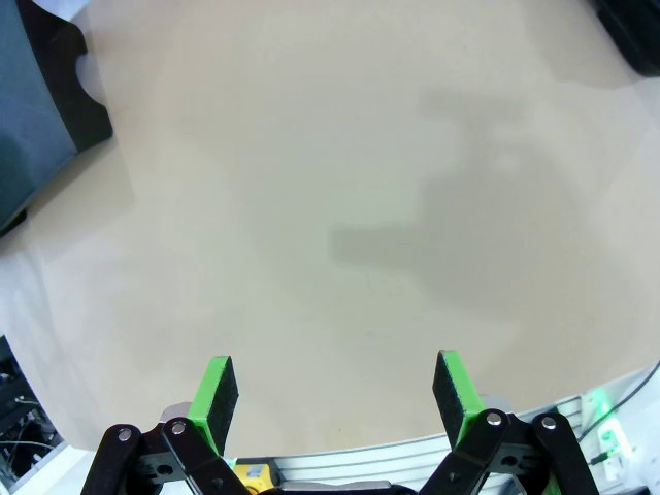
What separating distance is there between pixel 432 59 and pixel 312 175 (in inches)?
5.44

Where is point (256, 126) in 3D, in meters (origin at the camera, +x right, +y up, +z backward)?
(-0.064, 0.112, -0.306)

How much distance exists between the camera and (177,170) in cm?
33.4

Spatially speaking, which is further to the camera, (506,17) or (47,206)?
(47,206)

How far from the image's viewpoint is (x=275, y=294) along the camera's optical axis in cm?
34.4

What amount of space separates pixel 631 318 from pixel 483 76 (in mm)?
261

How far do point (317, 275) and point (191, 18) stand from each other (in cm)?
27.6

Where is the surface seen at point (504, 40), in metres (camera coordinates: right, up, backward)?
(0.140, 0.172, -0.241)

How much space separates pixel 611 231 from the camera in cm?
25.9

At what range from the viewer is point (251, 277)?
1.133 feet

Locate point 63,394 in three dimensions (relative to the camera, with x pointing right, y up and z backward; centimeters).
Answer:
(-45.6, -23.7, -49.3)

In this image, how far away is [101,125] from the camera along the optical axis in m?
0.322

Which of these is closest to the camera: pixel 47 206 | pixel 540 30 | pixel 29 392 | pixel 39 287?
pixel 540 30

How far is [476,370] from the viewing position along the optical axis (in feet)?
1.048

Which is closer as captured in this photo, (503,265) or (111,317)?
(503,265)

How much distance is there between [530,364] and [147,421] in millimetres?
482

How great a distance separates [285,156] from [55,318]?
429mm

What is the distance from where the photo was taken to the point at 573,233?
268 mm

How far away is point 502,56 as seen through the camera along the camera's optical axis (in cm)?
24.6

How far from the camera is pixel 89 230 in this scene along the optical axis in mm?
381

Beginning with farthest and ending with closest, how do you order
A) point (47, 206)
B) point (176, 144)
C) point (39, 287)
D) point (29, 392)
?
point (29, 392) > point (39, 287) > point (47, 206) > point (176, 144)

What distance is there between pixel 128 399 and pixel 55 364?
171 millimetres

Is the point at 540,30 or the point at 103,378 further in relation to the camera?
the point at 103,378
